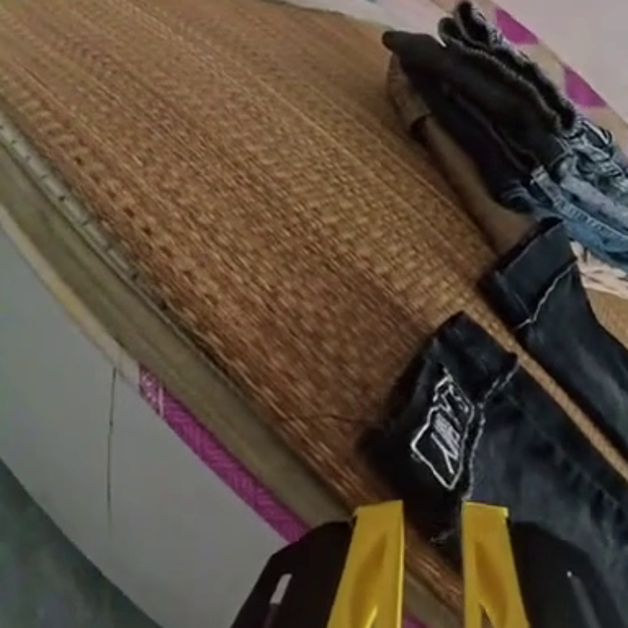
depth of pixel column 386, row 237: 0.81 m
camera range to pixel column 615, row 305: 1.24 m
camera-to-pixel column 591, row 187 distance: 0.95 m
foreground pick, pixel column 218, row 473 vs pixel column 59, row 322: pixel column 218, row 473
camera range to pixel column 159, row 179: 0.63 m
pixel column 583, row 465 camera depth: 0.60 m
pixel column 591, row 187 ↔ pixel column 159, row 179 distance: 0.87 m
